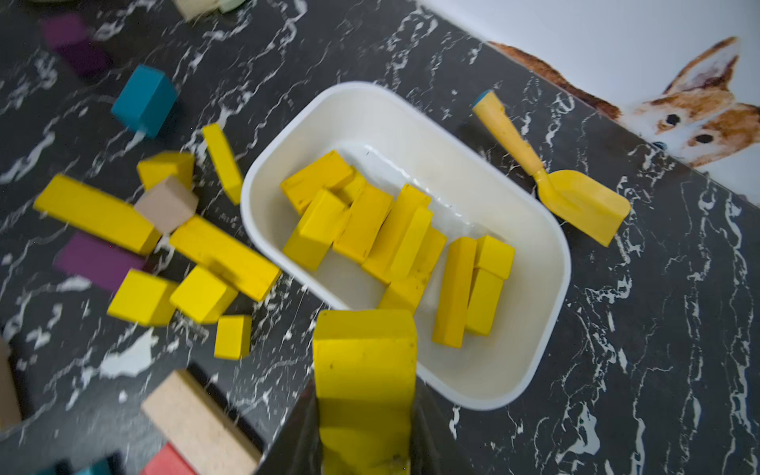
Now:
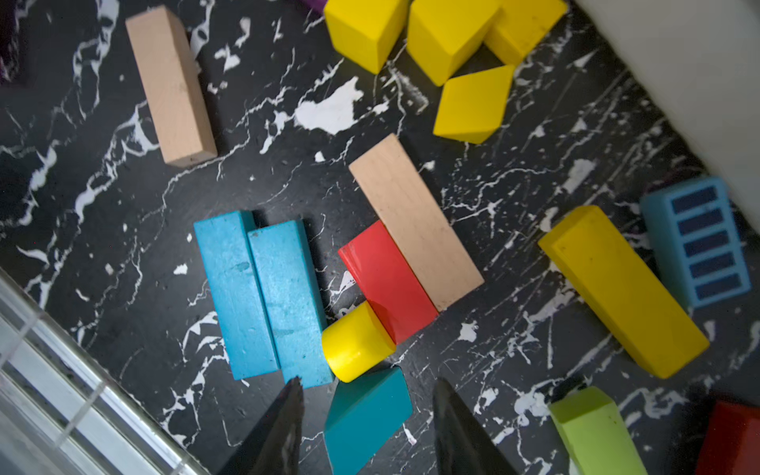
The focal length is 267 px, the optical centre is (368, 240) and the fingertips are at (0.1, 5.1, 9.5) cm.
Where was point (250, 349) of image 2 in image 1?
out of view
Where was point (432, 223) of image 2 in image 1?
[210, 430]
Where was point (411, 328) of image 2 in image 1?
out of view
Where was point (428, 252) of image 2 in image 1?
[209, 456]
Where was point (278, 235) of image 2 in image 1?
out of view
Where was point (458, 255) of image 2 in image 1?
[233, 450]
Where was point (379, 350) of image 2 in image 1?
out of view
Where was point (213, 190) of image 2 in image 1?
[12, 459]
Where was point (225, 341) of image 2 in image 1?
out of view
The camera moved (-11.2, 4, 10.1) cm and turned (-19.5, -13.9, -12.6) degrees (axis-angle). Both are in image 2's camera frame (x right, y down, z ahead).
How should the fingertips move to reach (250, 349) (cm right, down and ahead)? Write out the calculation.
Same point in image 1: out of view, so can't triangulate
Estimated depth ≈ 15.3 cm
Right of the camera ≈ -6.8 cm
Down from the camera ≈ 5.8 cm
From the fingertips = (right, down, depth) - fingertips = (-6.8, 5.8, 15.3) - (0.1, 5.1, 9.5) = (-6.9, 0.7, 5.8) cm
Would closing now pinch that exact spot? no
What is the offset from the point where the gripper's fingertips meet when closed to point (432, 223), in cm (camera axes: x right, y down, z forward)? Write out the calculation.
Same point in image 1: (210, 430)
Lens distortion: small
Corrected for the turn = (210, 430) rotated by (19.5, 13.9, 12.6) degrees = (282, 282)
Disparity in x = 282 - 432 = -150 px
Pixels from centre = 282 - 368 = -86 px
Depth = (focal length * move right - pixels from centre * move ahead) / disparity = (267 * (-11.2) - (-86) * 10.1) / (-150) = (-2990.4 - (-868.6)) / (-150) = -2121.8 / (-150) = 14.1 cm
Right of the camera = (x - centre x) * depth / focal length = (432 - 368) * 14.1 / 267 = 3.4 cm
Down from the camera = (y - centre y) * depth / focal length = (223 - 240) * 14.1 / 267 = -0.9 cm
From the fingertips = (right, down, depth) - fingertips = (3.4, -0.9, 14.1) - (0.1, 5.1, 9.5) = (3.3, -6.0, 4.6) cm
Would closing now pinch that exact spot? no
